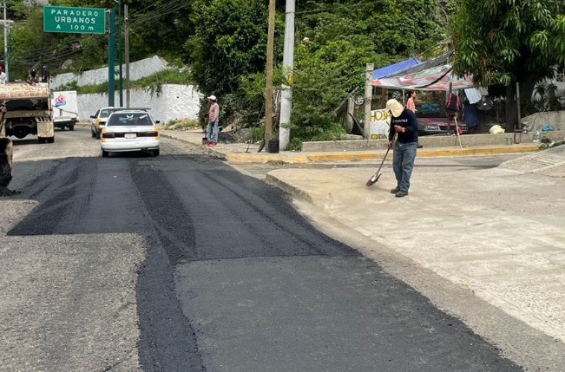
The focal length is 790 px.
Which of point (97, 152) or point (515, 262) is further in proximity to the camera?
point (97, 152)

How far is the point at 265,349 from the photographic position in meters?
5.84

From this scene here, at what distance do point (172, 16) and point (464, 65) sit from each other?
118 feet

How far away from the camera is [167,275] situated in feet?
26.7

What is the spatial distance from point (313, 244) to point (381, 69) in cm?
1883

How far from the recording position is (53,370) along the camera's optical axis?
532 cm

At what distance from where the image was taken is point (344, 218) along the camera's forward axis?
12.3 meters

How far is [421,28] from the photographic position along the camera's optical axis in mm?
36246

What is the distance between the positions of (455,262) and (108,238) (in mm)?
4335

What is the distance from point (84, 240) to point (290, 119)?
1570cm

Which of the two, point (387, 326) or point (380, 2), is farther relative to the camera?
point (380, 2)

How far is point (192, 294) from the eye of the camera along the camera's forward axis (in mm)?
7367

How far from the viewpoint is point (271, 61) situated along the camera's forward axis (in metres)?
24.2

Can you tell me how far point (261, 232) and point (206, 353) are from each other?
5086 millimetres

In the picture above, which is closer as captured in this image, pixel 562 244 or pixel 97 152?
pixel 562 244

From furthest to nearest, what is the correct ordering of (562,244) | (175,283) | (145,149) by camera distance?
1. (145,149)
2. (562,244)
3. (175,283)

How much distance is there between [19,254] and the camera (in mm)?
9110

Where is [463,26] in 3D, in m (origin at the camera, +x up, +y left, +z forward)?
(5.28, -5.96, 25.97)

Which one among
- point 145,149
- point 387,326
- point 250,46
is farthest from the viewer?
point 250,46

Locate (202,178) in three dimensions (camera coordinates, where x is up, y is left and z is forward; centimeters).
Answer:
(18, 183, 1802)

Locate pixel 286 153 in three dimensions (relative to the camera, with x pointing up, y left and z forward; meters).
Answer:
(1.02, -0.13, 24.20)

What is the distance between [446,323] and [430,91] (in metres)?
25.2

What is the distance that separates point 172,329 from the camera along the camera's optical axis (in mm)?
6282
